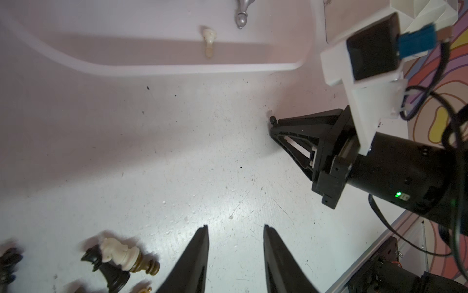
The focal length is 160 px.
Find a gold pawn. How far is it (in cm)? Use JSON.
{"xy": [148, 265], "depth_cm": 15.8}
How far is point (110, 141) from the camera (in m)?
0.150
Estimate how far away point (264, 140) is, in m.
0.229
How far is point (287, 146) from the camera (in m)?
0.223
